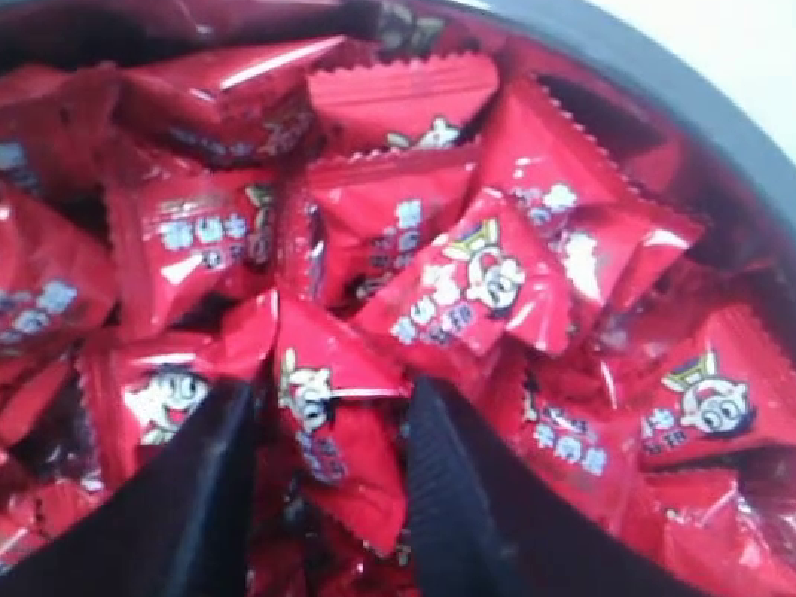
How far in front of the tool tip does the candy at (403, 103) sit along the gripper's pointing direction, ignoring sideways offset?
~9 millimetres.
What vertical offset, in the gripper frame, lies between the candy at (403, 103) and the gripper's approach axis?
52 millimetres up.
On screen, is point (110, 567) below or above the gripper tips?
Below.
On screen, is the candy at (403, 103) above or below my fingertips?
Above.
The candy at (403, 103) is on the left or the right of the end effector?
Right.
